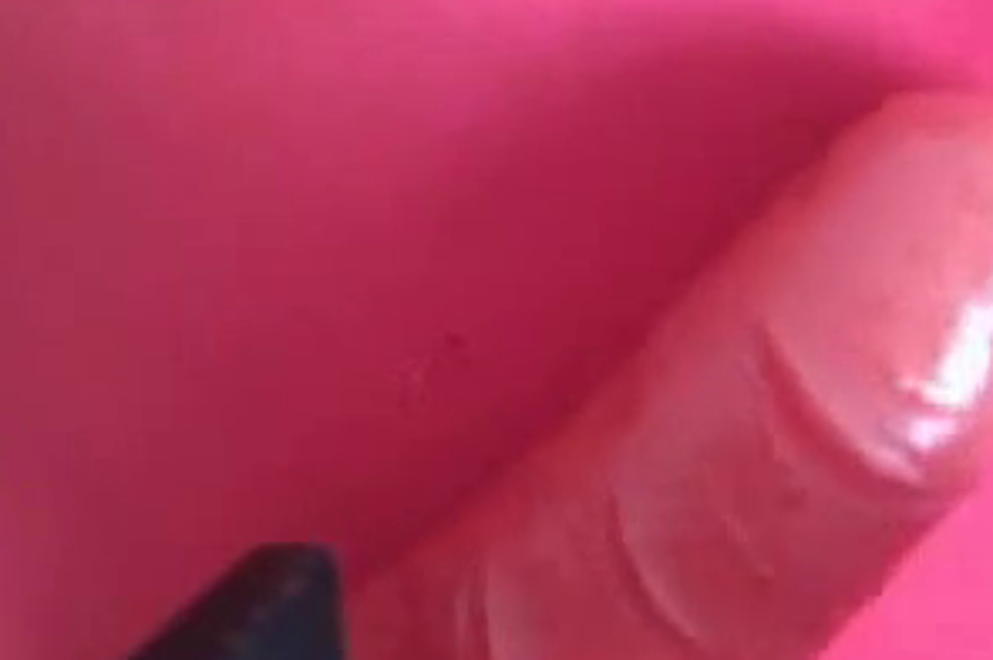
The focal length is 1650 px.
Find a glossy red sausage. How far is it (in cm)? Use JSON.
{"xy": [789, 442], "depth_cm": 11.8}
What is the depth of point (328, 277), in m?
0.137
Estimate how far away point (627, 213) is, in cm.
13.6
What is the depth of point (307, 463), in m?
0.142
